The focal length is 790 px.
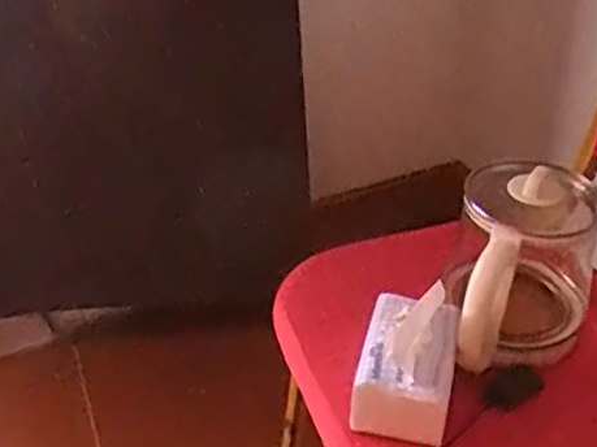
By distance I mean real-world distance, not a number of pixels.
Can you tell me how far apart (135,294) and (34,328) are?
20.0 cm

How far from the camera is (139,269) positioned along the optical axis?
58.97 inches

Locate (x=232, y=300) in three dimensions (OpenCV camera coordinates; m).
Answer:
(-0.134, 0.156, 1.591)

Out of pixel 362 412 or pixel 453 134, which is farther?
pixel 453 134

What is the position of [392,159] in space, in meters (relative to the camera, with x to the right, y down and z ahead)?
(0.180, -0.124, 1.530)

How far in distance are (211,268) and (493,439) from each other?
0.852 meters

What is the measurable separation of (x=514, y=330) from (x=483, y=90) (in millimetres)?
718

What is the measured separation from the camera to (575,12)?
1348 mm

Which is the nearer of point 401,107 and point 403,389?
point 403,389

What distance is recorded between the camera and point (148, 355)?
1.632 m

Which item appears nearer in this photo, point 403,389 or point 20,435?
point 403,389

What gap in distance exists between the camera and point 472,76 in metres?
1.438

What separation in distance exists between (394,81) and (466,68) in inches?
5.06

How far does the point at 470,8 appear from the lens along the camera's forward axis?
4.417 feet

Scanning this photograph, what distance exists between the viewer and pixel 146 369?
1.647 m

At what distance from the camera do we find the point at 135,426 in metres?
1.686

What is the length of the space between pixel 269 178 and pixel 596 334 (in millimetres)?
718

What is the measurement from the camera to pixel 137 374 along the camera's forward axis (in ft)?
5.393

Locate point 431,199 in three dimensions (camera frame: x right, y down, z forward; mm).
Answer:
(265, -48, 1586)

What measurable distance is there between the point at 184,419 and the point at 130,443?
12.9 cm

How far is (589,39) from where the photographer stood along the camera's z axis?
4.464 feet

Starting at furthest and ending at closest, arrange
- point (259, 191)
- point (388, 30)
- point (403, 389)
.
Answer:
point (259, 191), point (388, 30), point (403, 389)

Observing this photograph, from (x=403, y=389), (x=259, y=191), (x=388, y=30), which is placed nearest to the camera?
(x=403, y=389)
